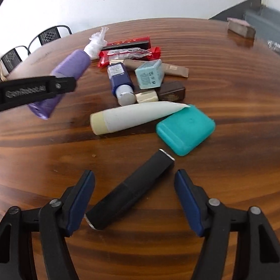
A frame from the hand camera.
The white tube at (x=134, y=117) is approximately 22 millimeters in width.
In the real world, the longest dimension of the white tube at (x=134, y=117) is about 98 millimeters.
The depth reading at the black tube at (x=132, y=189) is 110 millimeters.
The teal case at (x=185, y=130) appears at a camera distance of 135 millimeters.
